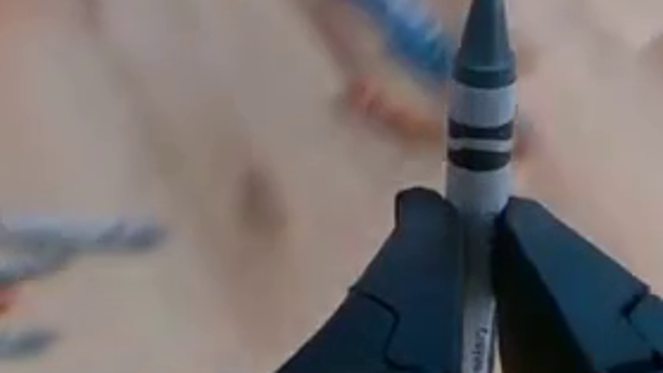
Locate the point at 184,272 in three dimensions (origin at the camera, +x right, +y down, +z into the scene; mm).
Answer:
(-63, 36, 354)

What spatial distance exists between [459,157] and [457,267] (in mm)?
19

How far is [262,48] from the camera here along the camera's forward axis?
15.69 inches

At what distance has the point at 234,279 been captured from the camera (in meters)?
0.348

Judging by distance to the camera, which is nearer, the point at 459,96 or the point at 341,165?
the point at 459,96

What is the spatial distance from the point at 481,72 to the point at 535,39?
1.006ft

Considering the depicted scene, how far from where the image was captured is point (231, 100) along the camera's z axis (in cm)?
38.8

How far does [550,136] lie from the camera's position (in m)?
0.352

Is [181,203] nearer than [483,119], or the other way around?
[483,119]

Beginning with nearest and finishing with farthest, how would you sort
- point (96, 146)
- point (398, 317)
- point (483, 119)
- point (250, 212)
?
point (398, 317) < point (483, 119) < point (250, 212) < point (96, 146)

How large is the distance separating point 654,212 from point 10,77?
326mm

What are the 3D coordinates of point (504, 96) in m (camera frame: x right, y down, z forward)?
(0.021, -0.011, 0.090)

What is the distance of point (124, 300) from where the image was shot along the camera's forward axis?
1.155 feet

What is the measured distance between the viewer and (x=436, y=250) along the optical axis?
85mm

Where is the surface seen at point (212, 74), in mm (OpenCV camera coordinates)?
(-59, -57, 397)

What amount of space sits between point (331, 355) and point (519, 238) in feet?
0.106

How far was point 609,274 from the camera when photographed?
0.078 metres

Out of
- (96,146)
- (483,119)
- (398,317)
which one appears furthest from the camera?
(96,146)

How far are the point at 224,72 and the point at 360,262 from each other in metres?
0.125

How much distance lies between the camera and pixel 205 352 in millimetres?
336

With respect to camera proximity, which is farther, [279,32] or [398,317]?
[279,32]

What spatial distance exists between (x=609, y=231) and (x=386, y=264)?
0.274 m

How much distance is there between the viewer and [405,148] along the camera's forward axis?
362 millimetres
